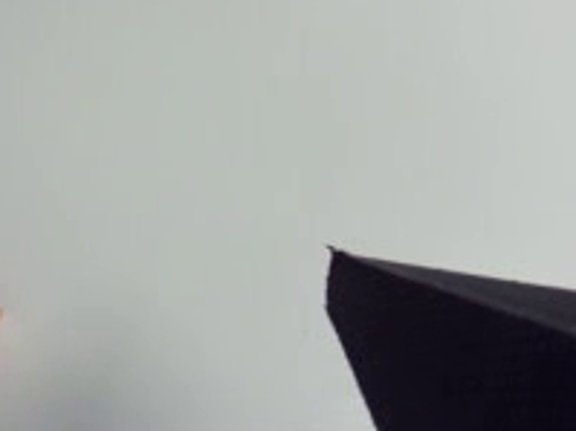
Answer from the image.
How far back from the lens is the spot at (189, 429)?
Approximately 0.243 metres
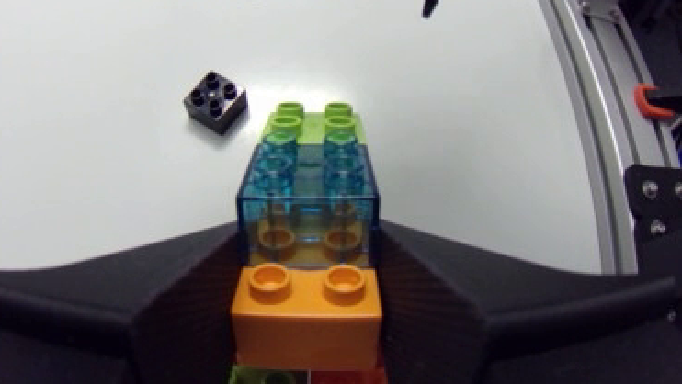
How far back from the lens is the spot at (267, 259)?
Approximately 0.097 metres
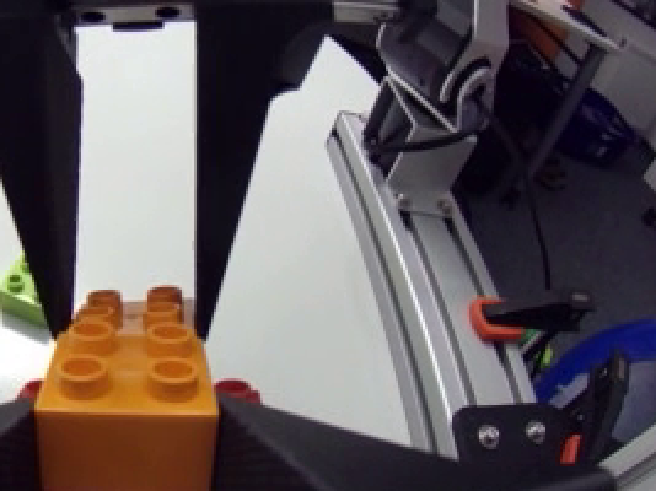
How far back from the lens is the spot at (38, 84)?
Approximately 0.105 metres
